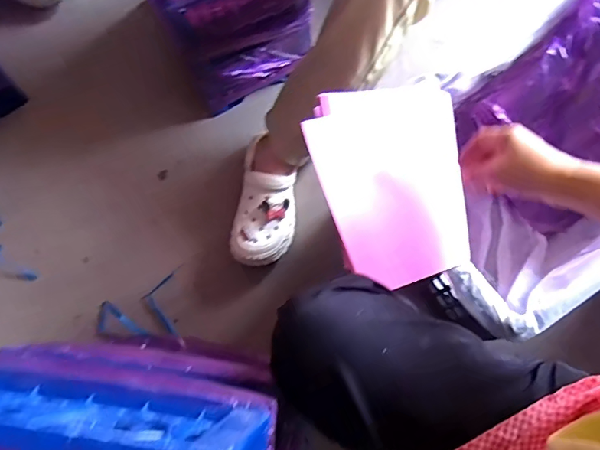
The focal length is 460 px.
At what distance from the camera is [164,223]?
0.917m

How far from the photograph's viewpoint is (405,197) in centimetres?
58.1

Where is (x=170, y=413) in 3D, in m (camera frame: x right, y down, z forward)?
(-0.101, 0.149, 0.371)

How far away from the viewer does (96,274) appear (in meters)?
0.878

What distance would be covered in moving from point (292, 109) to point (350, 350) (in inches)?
18.74

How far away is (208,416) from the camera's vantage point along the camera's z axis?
0.371m

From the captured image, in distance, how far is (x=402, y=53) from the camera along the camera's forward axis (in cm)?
96.9

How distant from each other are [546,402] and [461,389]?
7.6cm

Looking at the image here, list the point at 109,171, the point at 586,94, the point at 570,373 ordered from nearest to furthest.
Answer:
the point at 570,373 < the point at 586,94 < the point at 109,171

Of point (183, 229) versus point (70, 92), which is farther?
point (70, 92)

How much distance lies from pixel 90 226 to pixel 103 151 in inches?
6.53

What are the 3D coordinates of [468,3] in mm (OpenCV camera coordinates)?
(374, -490, 995)

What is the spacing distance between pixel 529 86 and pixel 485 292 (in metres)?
0.330

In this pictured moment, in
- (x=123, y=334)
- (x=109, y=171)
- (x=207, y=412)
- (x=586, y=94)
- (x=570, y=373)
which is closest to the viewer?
(x=207, y=412)

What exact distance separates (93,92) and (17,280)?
42.0cm

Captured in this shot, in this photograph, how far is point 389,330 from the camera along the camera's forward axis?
0.413 metres

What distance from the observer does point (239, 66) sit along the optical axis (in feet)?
2.721

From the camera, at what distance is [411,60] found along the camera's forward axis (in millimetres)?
967

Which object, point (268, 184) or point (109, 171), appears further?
point (109, 171)

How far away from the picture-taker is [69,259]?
891 mm

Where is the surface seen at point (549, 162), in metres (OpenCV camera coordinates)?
(0.223, -0.056, 0.397)

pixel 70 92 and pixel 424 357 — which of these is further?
pixel 70 92

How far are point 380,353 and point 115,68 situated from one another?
0.913 meters
